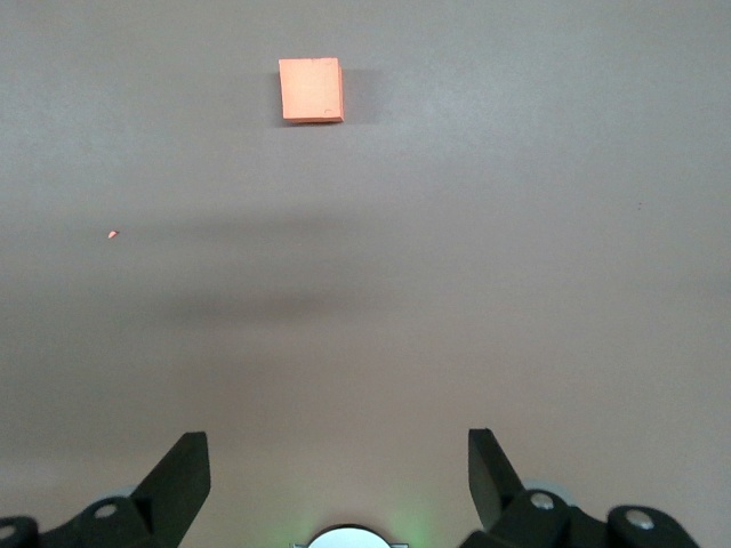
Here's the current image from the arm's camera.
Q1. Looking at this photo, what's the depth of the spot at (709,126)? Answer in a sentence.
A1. The picture puts the spot at (709,126) at a depth of 528 millimetres.

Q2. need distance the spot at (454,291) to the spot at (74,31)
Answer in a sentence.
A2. A straight line from the spot at (454,291) to the spot at (74,31) would be 553 millimetres long.

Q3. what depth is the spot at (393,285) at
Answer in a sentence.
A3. Measured from the camera, the spot at (393,285) is 587 millimetres away.

